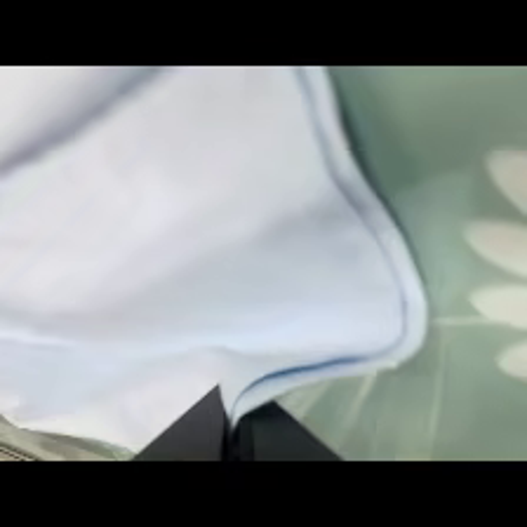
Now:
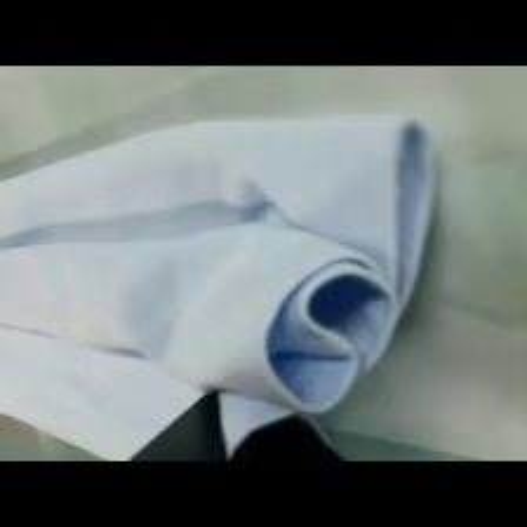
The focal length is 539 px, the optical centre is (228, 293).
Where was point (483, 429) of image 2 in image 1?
out of view
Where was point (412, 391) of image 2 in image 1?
out of view
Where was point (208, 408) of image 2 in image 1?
on the gripper
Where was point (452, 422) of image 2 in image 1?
out of view
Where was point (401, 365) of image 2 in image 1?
out of view
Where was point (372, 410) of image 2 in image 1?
out of view
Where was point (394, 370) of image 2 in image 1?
out of view
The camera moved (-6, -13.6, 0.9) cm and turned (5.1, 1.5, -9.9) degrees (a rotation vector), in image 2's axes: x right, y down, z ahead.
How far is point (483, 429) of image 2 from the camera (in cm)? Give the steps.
Same point in image 1: out of view, so can't triangulate
Depth by eye ≈ 14.9 cm
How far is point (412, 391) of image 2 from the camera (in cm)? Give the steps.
Same point in image 1: out of view, so can't triangulate
Depth by eye ≈ 16.0 cm
